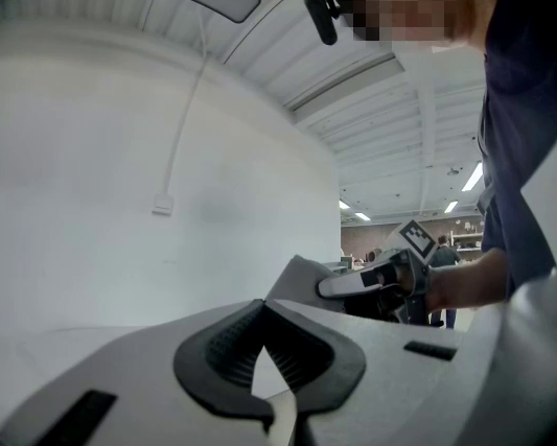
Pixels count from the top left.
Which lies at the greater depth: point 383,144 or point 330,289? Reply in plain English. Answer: Of the pair point 383,144 and point 330,289, the one farther out is point 383,144.
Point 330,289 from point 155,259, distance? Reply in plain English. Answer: A straight line from point 330,289 to point 155,259 would be 28.9 in long.
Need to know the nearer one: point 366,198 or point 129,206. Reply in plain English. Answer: In the comparison between point 366,198 and point 129,206, the closer to the camera is point 129,206.
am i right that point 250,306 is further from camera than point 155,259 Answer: no
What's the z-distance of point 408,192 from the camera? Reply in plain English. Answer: The estimated depth of point 408,192 from the camera is 133.4 in.
